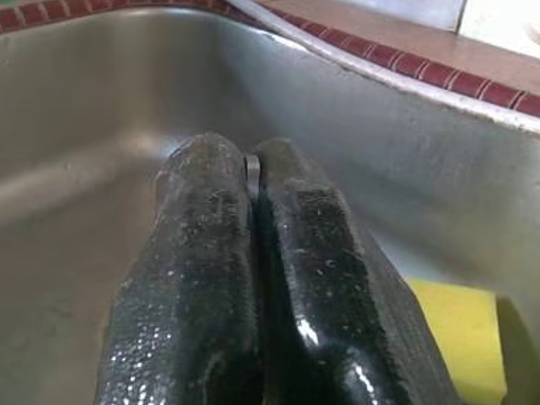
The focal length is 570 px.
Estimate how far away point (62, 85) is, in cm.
45.8
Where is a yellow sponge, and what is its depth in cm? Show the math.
Pixel: (463, 321)
Opposite edges: (449, 284), (501, 399)
Apparent size = √((501 - 449)² + (399 - 284)²) = 126 px
Actual size ≈ 7.1 cm
Distance = focal length · actual size / apparent size = 570 · 7.1 / 126 = 32.1 cm
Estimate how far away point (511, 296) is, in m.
0.33
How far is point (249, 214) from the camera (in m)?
0.07
